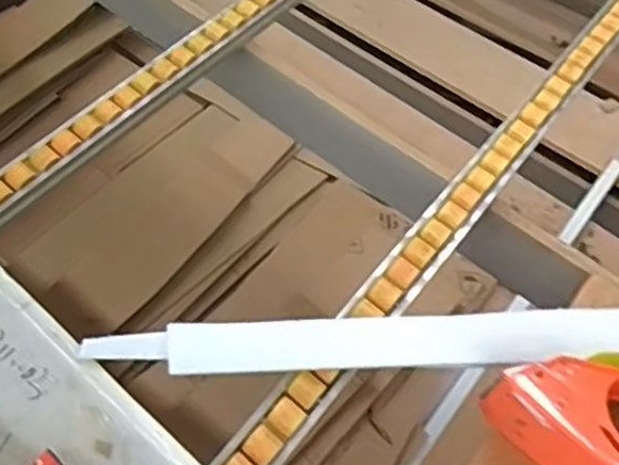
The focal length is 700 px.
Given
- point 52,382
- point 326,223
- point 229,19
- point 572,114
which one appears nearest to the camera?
point 52,382

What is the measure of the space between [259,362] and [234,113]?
0.984 metres

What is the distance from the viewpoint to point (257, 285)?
1316 millimetres

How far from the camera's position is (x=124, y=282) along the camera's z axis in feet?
3.921

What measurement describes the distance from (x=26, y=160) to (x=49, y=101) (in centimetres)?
80.0

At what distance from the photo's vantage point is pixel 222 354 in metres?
0.592

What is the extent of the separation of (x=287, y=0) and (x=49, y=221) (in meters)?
0.689

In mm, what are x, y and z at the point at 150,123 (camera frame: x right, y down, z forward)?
(-334, -229, 1421)

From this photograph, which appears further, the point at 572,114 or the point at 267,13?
the point at 572,114

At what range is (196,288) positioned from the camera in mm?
1264

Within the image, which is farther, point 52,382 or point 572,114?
point 572,114

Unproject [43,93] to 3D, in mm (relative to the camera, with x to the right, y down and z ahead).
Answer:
(-572, -296, 1407)

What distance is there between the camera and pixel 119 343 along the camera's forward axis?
577 mm

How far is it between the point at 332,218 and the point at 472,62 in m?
0.536

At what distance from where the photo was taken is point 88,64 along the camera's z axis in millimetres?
1477

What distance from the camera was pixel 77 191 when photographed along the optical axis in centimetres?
132.4

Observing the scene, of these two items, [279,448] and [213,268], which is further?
[213,268]

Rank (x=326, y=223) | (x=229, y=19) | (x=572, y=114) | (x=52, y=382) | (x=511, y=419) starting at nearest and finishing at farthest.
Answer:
(x=52, y=382) → (x=511, y=419) → (x=229, y=19) → (x=326, y=223) → (x=572, y=114)

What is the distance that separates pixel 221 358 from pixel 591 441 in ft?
0.942

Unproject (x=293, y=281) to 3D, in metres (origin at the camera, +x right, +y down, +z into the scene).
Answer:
(-0.036, 0.086, 1.332)

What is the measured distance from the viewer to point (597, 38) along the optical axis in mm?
895

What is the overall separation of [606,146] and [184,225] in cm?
94.0

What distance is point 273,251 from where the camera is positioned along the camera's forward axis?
4.424ft
